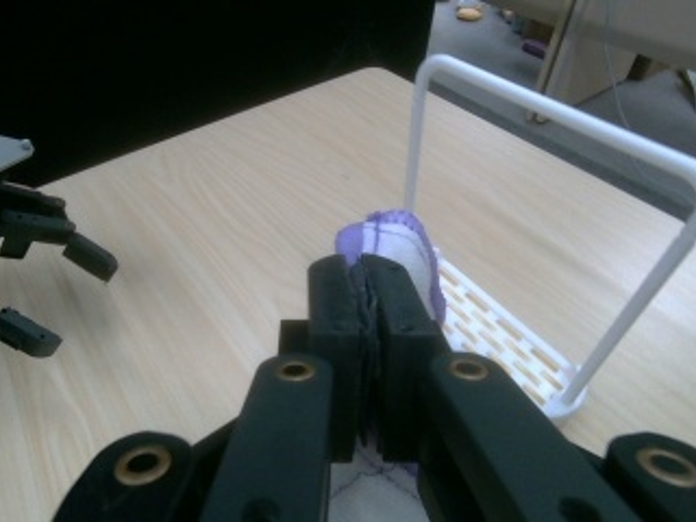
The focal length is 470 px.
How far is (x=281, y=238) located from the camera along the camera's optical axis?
1.426ft

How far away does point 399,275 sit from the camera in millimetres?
101

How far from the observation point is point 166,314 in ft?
1.22

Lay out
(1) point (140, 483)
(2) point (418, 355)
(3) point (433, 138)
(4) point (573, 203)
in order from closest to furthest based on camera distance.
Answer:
(1) point (140, 483) → (2) point (418, 355) → (4) point (573, 203) → (3) point (433, 138)

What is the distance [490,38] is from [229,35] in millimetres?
1530

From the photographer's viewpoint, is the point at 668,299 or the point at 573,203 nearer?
the point at 668,299

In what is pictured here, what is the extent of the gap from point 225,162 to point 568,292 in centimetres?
36.2

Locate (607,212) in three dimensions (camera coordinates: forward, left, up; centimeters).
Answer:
(47.4, -24.8, 4.7)

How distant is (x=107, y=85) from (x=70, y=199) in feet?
2.39

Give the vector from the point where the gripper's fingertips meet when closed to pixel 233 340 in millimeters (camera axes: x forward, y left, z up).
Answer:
(243, 87, -54)

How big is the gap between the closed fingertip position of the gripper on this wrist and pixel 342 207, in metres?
0.36

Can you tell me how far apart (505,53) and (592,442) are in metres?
2.20

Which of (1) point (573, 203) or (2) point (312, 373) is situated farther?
(1) point (573, 203)

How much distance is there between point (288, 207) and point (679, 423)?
1.137 ft

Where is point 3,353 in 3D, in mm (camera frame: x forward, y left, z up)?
(339, 264, -71)

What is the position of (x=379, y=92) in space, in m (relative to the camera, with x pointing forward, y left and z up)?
(0.629, -0.040, 0.223)

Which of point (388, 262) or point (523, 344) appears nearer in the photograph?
point (388, 262)

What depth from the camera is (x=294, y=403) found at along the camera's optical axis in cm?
6.2

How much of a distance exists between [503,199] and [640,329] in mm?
169

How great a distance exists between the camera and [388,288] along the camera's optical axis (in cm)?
9.4

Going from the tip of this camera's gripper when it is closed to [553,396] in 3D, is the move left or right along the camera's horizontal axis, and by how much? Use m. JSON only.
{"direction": "right", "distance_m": 0.134}

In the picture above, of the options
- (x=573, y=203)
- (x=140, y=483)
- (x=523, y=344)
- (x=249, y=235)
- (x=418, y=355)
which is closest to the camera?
(x=140, y=483)

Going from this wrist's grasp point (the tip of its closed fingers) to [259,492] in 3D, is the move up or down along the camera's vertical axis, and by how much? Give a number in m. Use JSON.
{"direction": "down", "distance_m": 0.017}

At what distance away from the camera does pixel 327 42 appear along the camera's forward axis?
1.45 metres

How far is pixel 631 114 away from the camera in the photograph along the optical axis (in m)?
1.82

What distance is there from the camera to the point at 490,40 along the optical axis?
89.22 inches

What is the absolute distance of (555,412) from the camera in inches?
11.85
